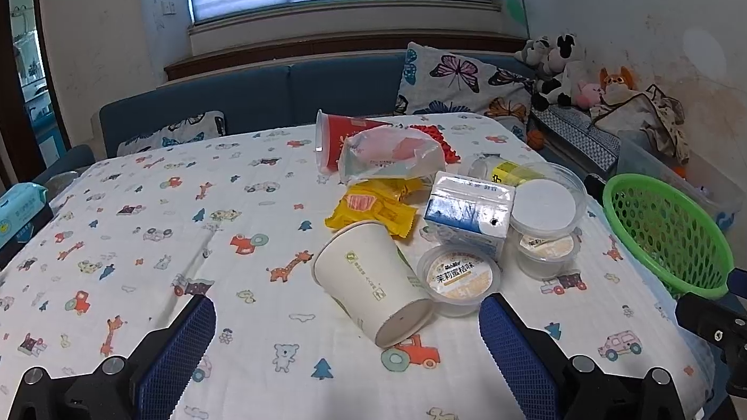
To reach the paper cup at (x=361, y=266) in this image, which way should the red cup at (x=332, y=127) go vertically? Down.
I'm curious, is the paper cup at (x=361, y=266) wider than 4 cm? Reply YES or NO. YES.
Thinking about the red cup at (x=332, y=127), would the paper cup at (x=361, y=266) need to go farther away from the camera or closer to the camera to end up in the same spot? Farther.
